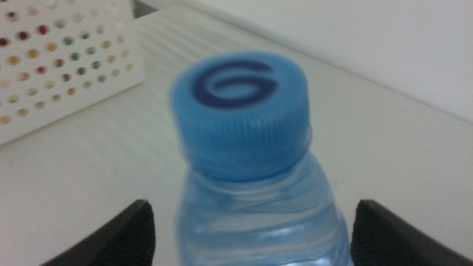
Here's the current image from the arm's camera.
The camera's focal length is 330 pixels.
In the gripper's forward direction, the gap from the tips to the bottle seen at <254, 170> measures 0.158 m.
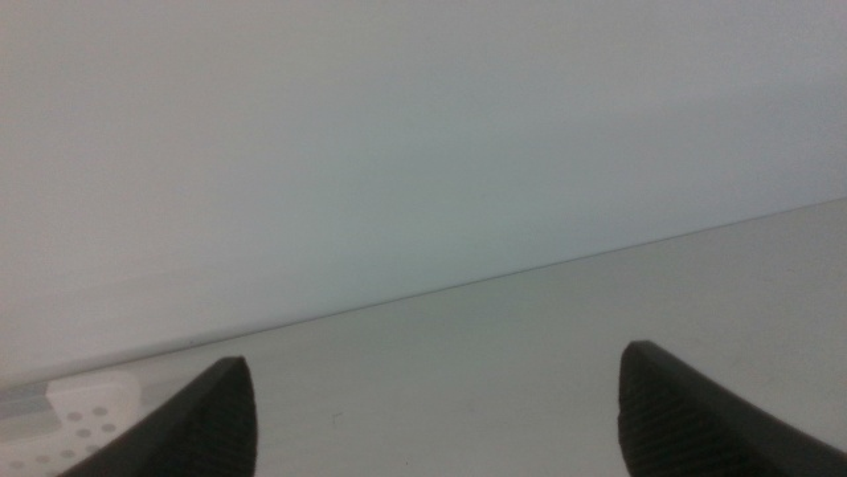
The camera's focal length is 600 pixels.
In the gripper's forward direction, the gap from the tips to the dustbin seen at <81, 411> measures 0.272 m.
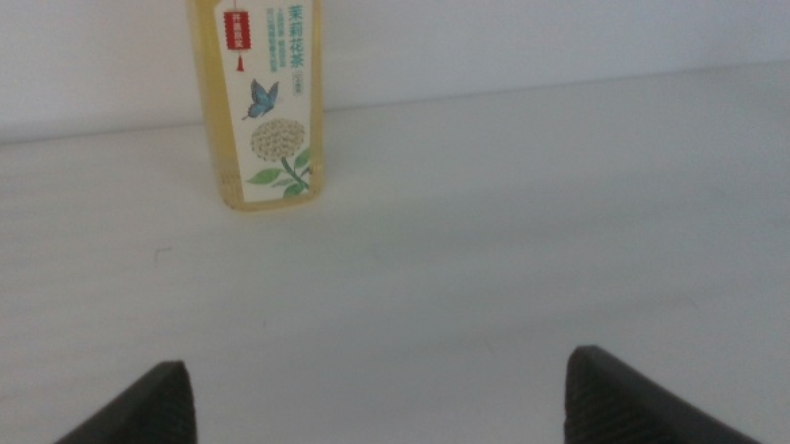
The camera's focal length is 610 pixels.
In the gripper's forward direction, the gap from the tips to the yellow bottle seen at <263, 100> measures 0.214 m.
